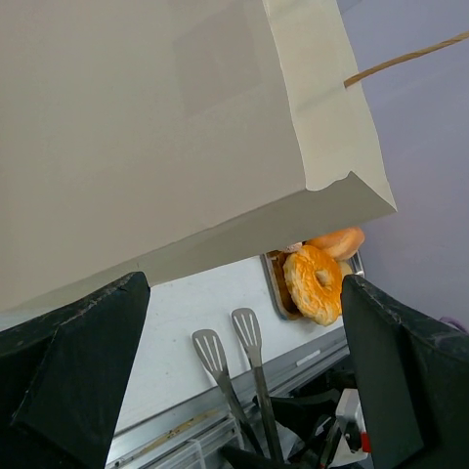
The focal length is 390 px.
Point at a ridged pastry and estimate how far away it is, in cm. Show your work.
Location: (313, 274)
Endpoints: (312, 246), (312, 319)
Size in pixels = 319 - 246 = 73 px
Real size: about 12.7 cm
Depth = focal length * real size / size in pixels = 390 * 12.7 / 73 = 67.8 cm
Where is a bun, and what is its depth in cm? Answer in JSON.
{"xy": [343, 243], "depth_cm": 74.2}
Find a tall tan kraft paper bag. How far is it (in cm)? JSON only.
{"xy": [169, 139], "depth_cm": 18.7}
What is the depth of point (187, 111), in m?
0.181
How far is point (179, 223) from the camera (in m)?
0.182
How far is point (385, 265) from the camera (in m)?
0.883
